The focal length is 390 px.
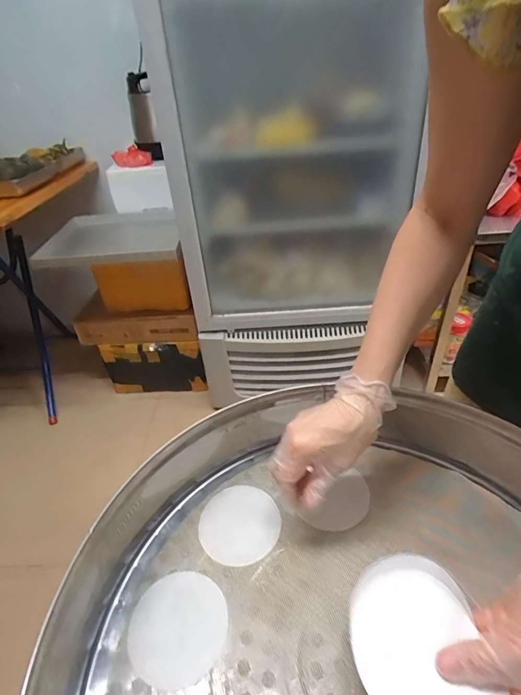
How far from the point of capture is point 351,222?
1123mm

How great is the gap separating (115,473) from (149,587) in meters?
0.862

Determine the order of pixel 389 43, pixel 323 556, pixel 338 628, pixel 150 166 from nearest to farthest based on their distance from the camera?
pixel 338 628, pixel 323 556, pixel 389 43, pixel 150 166

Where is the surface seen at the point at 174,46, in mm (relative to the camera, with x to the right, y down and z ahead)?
(-178, -626, 814)

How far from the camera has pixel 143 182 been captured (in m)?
1.254

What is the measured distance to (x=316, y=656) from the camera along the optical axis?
0.359 meters

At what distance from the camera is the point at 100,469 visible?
1.200 meters

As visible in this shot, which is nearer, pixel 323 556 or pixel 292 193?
pixel 323 556

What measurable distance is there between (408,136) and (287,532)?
1022mm

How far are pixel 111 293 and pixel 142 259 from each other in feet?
0.785

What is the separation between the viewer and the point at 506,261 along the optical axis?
499 millimetres

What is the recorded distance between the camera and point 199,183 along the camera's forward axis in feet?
3.252

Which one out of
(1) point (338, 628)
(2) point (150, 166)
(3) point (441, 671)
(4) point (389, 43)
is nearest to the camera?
(3) point (441, 671)

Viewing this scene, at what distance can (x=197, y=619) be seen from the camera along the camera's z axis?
1.279ft

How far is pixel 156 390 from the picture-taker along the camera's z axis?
1.465 m

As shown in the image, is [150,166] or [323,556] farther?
[150,166]

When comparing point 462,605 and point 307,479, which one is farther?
point 307,479

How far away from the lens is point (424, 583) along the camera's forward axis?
1.091ft

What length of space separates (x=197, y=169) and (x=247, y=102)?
194 mm

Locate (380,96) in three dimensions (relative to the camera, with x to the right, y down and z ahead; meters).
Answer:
(0.304, -0.636, 0.989)

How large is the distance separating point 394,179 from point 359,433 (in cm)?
92.3

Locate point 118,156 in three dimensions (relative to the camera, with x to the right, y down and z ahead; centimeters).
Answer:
(-44.4, -59.5, 121.9)

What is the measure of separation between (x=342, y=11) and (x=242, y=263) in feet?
2.024
